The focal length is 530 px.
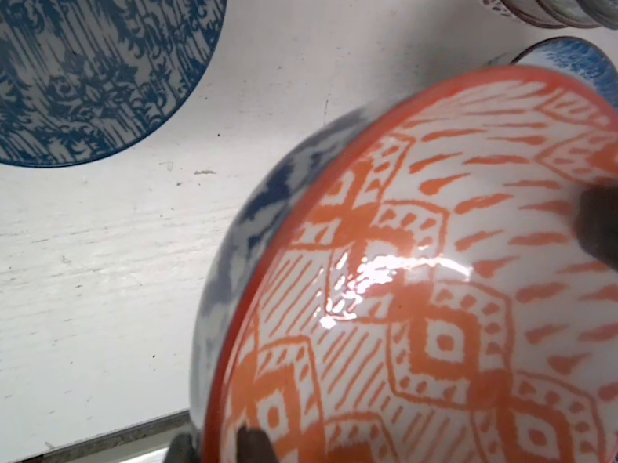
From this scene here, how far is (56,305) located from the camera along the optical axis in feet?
0.749

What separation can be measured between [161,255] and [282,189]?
0.568 feet

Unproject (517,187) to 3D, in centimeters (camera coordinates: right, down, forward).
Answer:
(4.9, -1.1, 13.8)

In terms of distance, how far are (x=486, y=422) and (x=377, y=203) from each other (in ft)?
0.210

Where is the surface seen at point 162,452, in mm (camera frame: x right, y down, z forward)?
(-77, 104, 278)

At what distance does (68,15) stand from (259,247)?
0.156 metres

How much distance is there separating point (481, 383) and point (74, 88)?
0.164 metres

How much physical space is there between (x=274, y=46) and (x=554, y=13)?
4.68 inches

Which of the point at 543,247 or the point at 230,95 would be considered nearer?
the point at 543,247

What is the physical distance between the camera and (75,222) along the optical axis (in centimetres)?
22.2

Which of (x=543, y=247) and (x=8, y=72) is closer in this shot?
(x=543, y=247)

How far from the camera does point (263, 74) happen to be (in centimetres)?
24.7

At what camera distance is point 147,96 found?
179 mm

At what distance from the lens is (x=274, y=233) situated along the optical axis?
0.085 metres

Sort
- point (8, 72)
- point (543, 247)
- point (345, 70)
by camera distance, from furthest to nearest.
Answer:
point (345, 70) → point (8, 72) → point (543, 247)

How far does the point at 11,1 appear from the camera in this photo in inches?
6.88

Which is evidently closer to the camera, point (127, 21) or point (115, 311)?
point (127, 21)

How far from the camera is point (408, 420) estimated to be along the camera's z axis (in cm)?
16.0

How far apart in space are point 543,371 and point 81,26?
18.8 centimetres

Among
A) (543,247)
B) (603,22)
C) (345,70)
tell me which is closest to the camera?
(543,247)

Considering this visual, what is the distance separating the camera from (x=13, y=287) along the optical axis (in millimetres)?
216

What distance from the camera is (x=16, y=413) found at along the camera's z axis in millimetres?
234

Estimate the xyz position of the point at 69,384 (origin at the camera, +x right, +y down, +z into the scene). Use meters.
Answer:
(-0.113, 0.066, 0.243)
